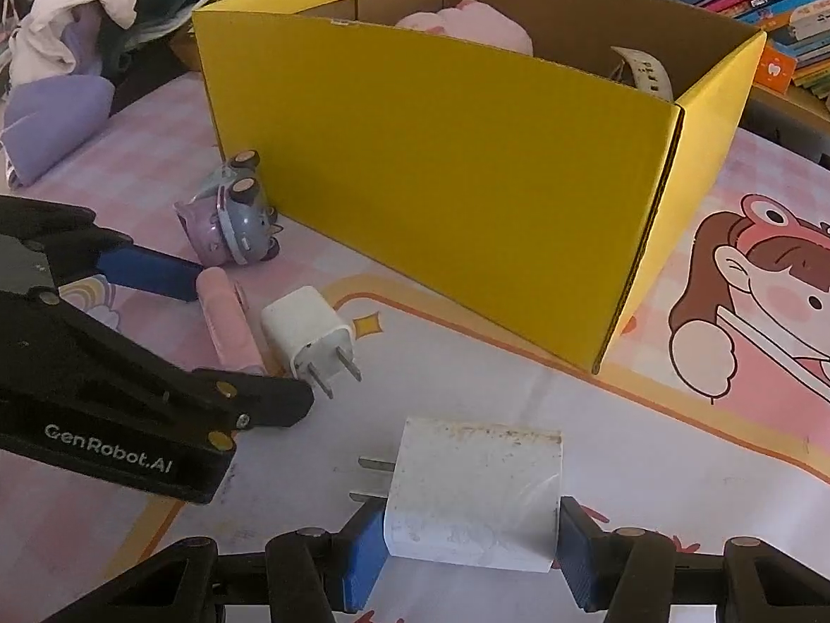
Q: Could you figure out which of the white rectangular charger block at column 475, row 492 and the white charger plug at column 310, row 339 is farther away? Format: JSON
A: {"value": "white charger plug"}
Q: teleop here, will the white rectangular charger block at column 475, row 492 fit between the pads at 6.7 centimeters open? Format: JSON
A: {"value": true}
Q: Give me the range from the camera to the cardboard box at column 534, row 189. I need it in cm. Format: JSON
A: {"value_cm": 16.3}
